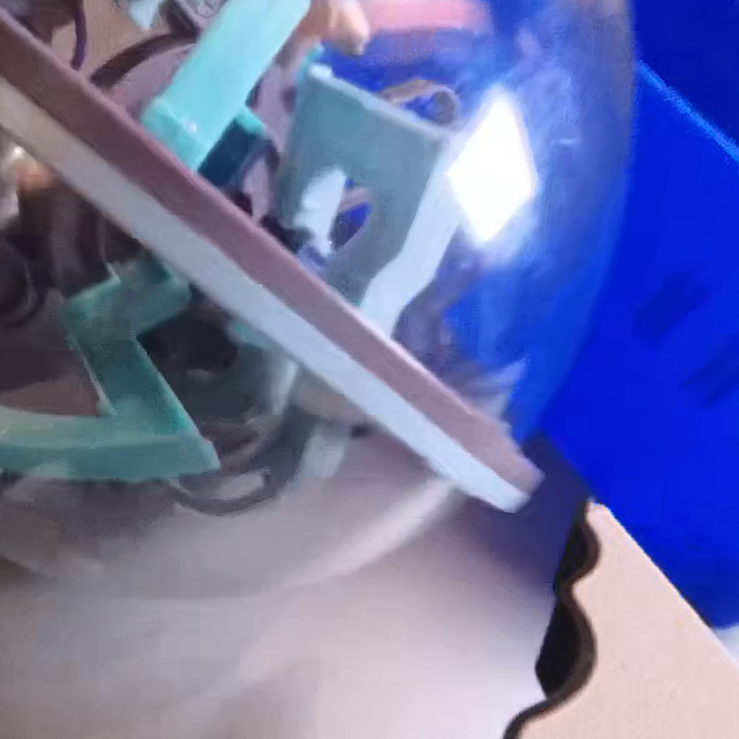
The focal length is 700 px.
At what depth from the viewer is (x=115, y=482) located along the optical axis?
9.7 cm

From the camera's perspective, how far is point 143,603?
168 millimetres

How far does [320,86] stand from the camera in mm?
94

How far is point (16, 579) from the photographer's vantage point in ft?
0.518

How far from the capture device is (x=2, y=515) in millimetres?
102

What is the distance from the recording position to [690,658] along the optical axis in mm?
91
